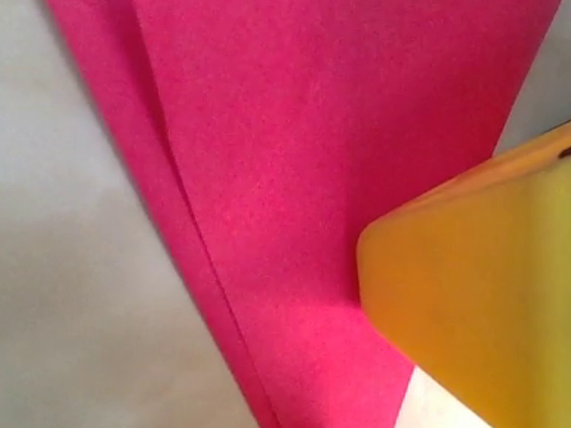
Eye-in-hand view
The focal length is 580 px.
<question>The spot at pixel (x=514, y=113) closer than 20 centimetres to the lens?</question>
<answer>Yes.</answer>
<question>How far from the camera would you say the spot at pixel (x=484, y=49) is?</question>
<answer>9.3 centimetres.</answer>
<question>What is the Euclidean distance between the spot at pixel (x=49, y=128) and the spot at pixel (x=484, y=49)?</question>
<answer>6.5 centimetres.</answer>
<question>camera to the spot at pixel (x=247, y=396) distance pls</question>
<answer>8.3 centimetres.</answer>
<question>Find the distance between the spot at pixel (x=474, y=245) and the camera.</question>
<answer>6.1 centimetres.</answer>
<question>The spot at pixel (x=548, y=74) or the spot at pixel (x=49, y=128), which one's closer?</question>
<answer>The spot at pixel (x=49, y=128).</answer>
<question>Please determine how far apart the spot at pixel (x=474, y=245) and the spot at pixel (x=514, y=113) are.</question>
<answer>4.7 centimetres.</answer>
